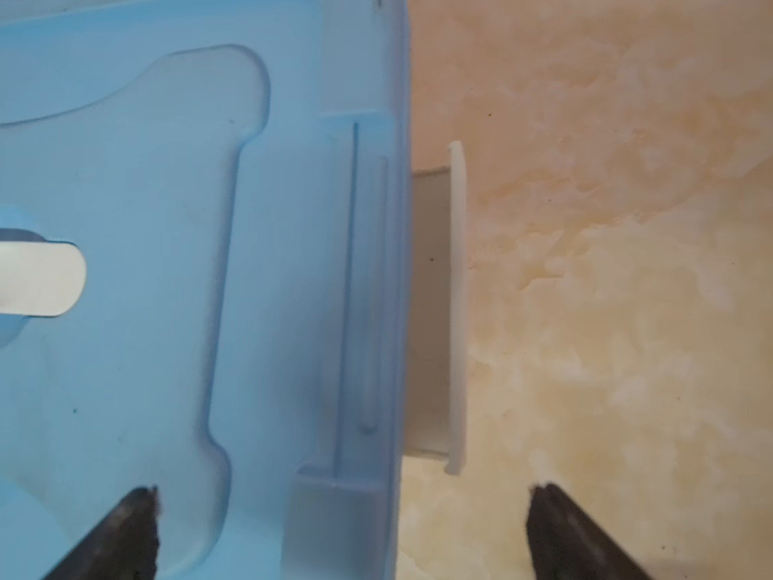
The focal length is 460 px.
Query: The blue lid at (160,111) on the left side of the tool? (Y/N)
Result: Y.
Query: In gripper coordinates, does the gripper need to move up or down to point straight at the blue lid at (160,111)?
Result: up
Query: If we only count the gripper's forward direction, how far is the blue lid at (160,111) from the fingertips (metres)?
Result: 0.106
